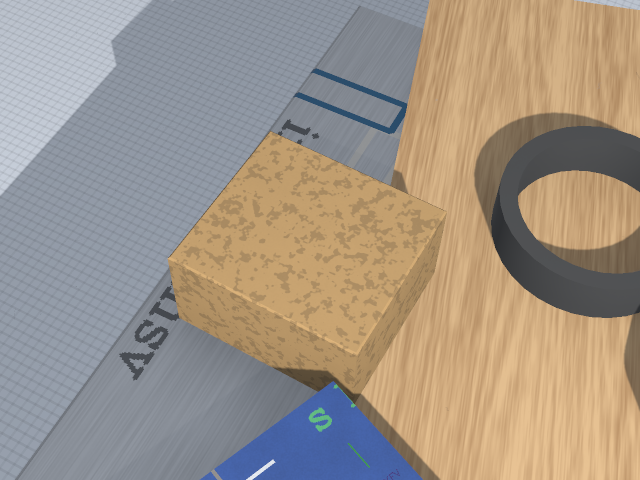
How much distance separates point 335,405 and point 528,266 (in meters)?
0.115

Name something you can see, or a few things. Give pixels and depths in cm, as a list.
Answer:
- box (307,265): 39.6 cm

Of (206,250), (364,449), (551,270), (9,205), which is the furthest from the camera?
(9,205)

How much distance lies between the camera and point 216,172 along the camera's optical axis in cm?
131.7

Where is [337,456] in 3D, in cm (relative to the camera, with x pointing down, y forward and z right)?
(8.1, 36.9, 0.7)

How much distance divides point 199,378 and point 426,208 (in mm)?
121

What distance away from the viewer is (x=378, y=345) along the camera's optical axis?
1.328 ft

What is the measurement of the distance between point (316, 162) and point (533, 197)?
11.8 cm

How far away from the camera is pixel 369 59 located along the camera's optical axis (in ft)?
1.745

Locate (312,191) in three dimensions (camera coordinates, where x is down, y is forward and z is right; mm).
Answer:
(-20, 417, -3)

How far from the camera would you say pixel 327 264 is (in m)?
0.396

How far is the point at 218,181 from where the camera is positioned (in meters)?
1.308

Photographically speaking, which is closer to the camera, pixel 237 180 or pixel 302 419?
pixel 302 419

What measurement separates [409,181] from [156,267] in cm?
78.9

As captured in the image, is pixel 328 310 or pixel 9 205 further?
pixel 9 205

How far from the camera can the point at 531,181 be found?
0.482m

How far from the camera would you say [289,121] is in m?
0.506

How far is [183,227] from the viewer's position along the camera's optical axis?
1.265 m
